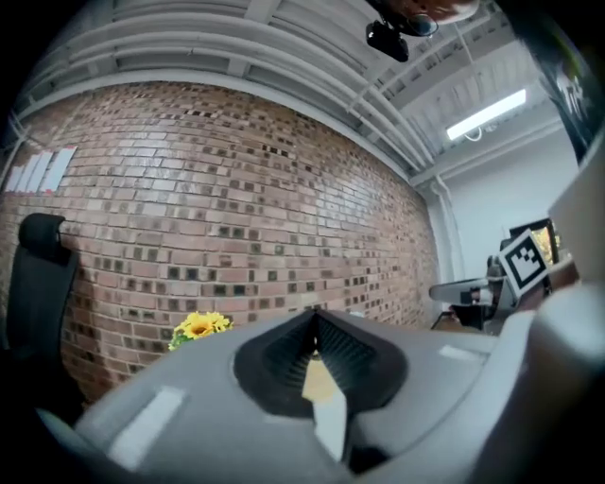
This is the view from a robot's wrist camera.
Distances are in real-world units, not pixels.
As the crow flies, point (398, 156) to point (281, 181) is 229 cm.
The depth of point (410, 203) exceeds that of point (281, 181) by 102 cm.
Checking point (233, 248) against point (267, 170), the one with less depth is point (233, 248).
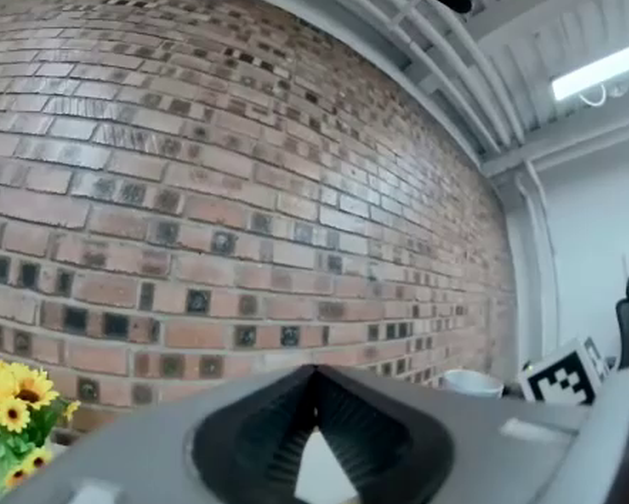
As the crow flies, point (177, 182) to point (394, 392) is 45 cm.
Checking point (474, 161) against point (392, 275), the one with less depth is point (392, 275).
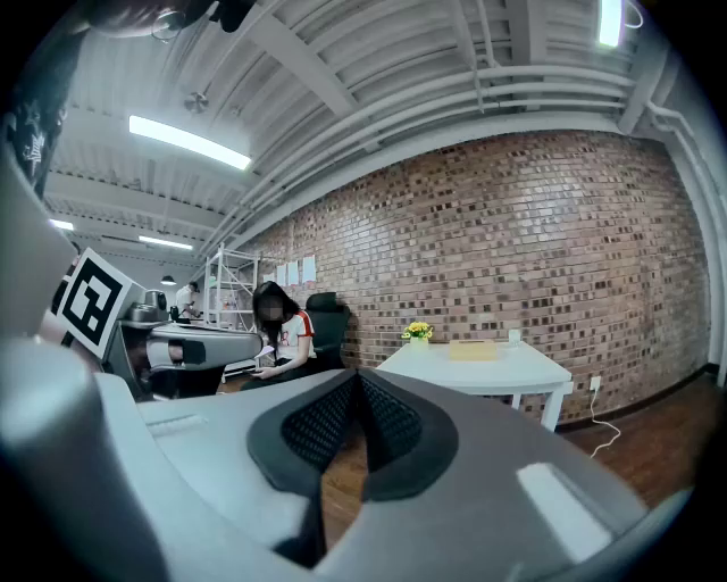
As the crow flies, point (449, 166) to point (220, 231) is 372 cm.
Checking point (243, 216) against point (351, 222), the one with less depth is point (351, 222).
